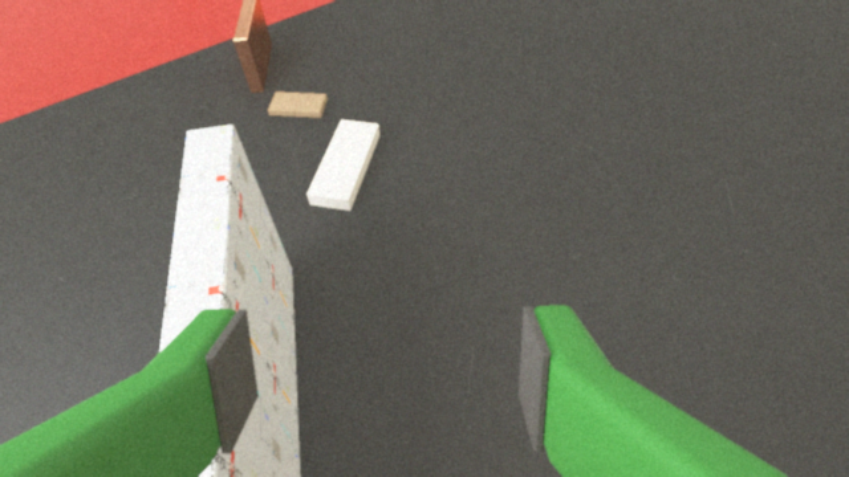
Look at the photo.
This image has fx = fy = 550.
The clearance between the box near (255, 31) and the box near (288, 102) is 17 millimeters.
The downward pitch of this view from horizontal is 53 deg.
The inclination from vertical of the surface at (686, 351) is 90 deg.
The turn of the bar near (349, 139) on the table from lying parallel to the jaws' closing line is 78 deg.
